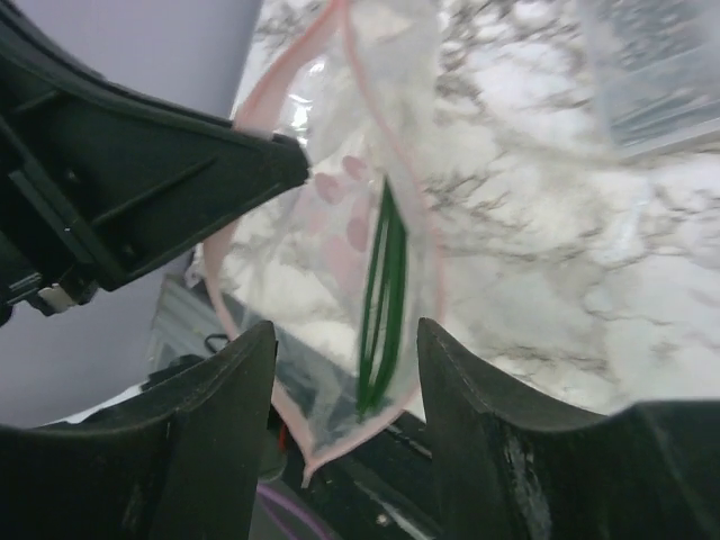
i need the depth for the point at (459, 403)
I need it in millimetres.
89 mm

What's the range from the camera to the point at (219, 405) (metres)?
0.09 m

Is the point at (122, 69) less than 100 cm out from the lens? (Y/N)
Y

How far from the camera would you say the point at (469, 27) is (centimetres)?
40 cm

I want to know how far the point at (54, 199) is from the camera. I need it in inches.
5 in

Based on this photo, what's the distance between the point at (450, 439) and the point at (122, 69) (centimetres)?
62 cm

